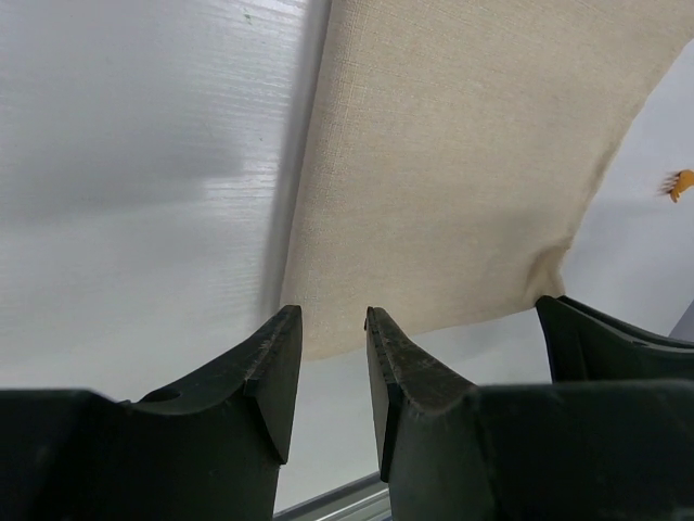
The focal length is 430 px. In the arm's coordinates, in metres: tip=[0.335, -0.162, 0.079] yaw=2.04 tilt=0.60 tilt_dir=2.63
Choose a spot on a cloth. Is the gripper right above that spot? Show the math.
Cloth: pixel (471, 119)
Spot straight below the gripper: (265, 233)
Gap right in the picture ≈ 0.117 m
Gap up in the picture ≈ 0.038 m
Picture right, in the arm's axes = (cos(yaw), sin(yaw)) = (cos(2.04), sin(2.04)) = (-0.452, 0.892)
Picture up, in the arm's axes = (-sin(yaw), cos(yaw)) = (-0.892, -0.452)
Move = gap right × picture right + gap up × picture up = 0.117 × (-0.452, 0.892) + 0.038 × (-0.892, -0.452) = (-0.087, 0.087) m
Goal = tip + move = (0.335, -0.162) + (-0.087, 0.087) = (0.248, -0.075) m
Distance to move = √((-0.087)² + 0.087²) = 0.123 m
Lined up (within 0.02 m)? 0.123 ≥ 0.02, so no
